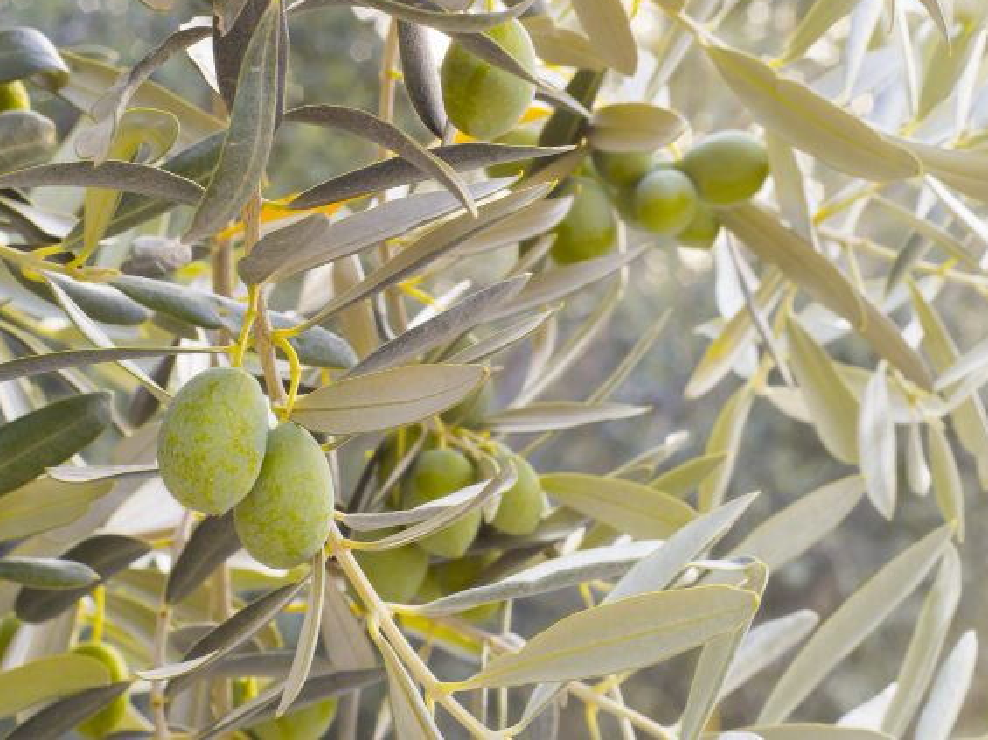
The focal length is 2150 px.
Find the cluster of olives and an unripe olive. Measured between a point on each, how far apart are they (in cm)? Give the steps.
Cluster of olives: at (660, 195), depth: about 43.2 cm
Unripe olive: at (214, 439), depth: about 32.1 cm
Difference across the image: about 7.3 cm
Depth difference = 43.2 - 32.1 = 11.1 cm
Straight-line distance = sqrt(difference across the image^2 + depth difference^2) = sqrt(7.3^2 + 11.1^2) = 13.3 cm
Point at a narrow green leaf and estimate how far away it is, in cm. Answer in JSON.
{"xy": [619, 635], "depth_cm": 34.3}
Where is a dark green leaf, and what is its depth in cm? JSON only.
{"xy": [11, 457], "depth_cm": 37.6}
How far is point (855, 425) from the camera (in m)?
0.474
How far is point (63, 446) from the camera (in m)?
0.379
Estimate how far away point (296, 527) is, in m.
0.329
